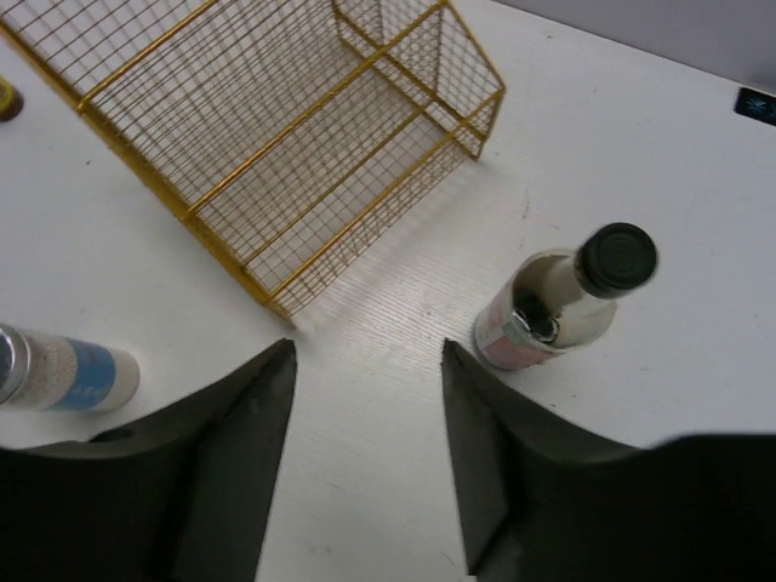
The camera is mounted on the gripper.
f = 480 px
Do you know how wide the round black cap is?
around 3.5 centimetres
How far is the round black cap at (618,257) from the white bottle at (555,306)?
around 5.6 centimetres
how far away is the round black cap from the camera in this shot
around 20.4 centimetres
